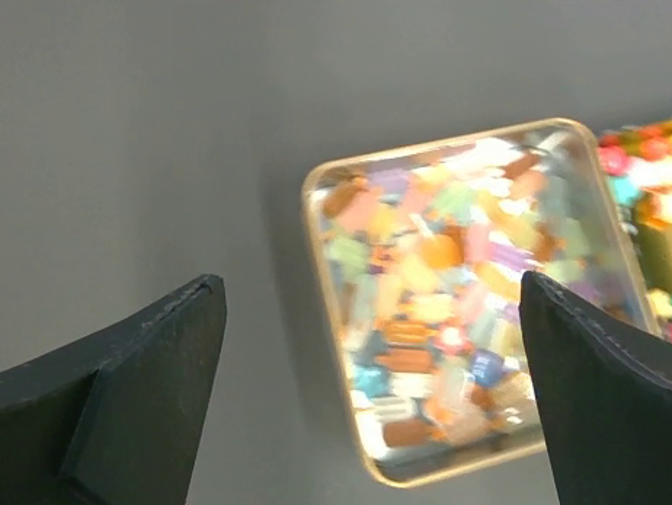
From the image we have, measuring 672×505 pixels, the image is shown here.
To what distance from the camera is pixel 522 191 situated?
0.381 meters

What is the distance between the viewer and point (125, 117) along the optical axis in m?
0.382

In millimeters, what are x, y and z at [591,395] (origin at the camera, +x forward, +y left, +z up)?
(98, -44, -25)

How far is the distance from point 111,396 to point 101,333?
1.9cm

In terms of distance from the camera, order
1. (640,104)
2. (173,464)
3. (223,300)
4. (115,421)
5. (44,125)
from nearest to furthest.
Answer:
(115,421)
(173,464)
(223,300)
(44,125)
(640,104)

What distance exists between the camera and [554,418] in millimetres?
119

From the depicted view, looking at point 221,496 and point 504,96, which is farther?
point 504,96

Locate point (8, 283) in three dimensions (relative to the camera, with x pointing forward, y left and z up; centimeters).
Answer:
(36.0, 20.1, -1.8)

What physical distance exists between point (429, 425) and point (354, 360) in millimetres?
61

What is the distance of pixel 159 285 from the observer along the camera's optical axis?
365 millimetres

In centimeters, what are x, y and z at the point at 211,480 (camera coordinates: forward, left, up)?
(34.8, 7.3, -13.4)

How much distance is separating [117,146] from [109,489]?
0.327 meters

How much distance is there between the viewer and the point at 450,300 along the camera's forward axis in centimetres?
36.4

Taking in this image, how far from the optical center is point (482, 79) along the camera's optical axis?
1.321 feet

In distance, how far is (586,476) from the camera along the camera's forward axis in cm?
10.1

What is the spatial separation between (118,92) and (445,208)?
0.768 ft

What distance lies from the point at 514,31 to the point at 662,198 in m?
0.162

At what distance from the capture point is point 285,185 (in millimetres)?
380

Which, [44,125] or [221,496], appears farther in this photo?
[44,125]

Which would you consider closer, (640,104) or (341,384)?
(341,384)

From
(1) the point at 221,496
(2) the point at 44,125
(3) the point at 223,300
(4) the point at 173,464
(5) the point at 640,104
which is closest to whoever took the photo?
(4) the point at 173,464

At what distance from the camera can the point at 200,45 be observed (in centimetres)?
39.3

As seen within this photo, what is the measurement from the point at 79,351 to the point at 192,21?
0.355m
